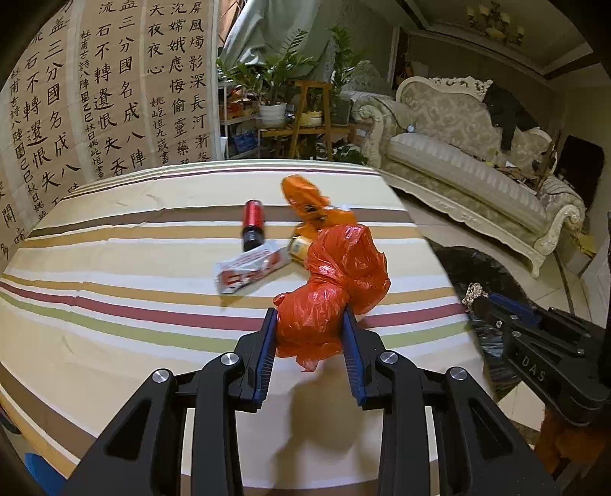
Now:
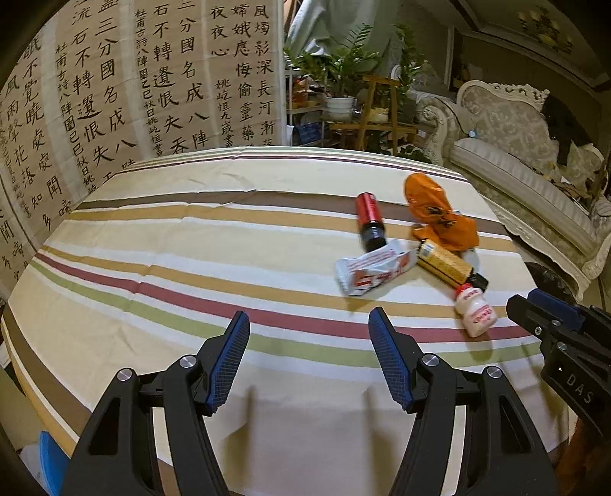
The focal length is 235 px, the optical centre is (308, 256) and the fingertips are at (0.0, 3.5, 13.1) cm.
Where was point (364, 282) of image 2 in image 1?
[233, 280]
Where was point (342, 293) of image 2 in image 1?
[218, 292]
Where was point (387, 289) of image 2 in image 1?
[259, 285]
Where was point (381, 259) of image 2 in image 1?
[252, 259]
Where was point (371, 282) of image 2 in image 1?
[240, 280]
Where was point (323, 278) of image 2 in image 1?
[205, 280]
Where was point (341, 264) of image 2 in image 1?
[217, 267]
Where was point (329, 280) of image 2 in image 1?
[210, 281]
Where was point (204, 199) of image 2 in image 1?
[126, 221]
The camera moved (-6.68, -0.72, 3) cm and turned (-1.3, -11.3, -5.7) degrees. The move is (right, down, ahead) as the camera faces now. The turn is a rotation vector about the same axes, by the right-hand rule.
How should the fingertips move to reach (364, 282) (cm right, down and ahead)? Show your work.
Match in image 1: (233, 280)
Lens distortion: small
Corrected for the turn = (233, 280) rotated by (1.3, 11.3, 5.7) degrees = (280, 269)
Shift in x = 280 − 364 = -84 px
Pixels from centre = 280 − 308 = -28 px
Depth = (focal length × move right − pixels from centre × move ahead) / shift = (235 × (-6.68) − (-28) × 3) / (-84) = (-1569.8 − (-84)) / (-84) = -1485.8 / (-84) = 17.7 cm
Right of the camera = (x − centre x) × depth / focal length = (364 − 308) × 17.7 / 235 = 4.2 cm
Down from the camera = (y − centre y) × depth / focal length = (282 − 256) × 17.7 / 235 = 2.0 cm
From the fingertips = (right, down, depth) − fingertips = (4.2, 2.0, 17.7) − (0.0, 3.5, 13.1) = (4.2, -1.5, 4.6) cm
Between the fingers? no
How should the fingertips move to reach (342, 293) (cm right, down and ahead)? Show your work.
Match in image 1: (218, 292)
Lens distortion: too large to triangulate
Estimated depth ≈ 17.3 cm
Right of the camera = (x − centre x) × depth / focal length = (342 − 308) × 17.3 / 235 = 2.5 cm
Down from the camera = (y − centre y) × depth / focal length = (293 − 256) × 17.3 / 235 = 2.7 cm
From the fingertips = (right, down, depth) − fingertips = (2.5, 2.7, 17.3) − (0.0, 3.5, 13.1) = (2.5, -0.8, 4.2) cm
Between the fingers? no
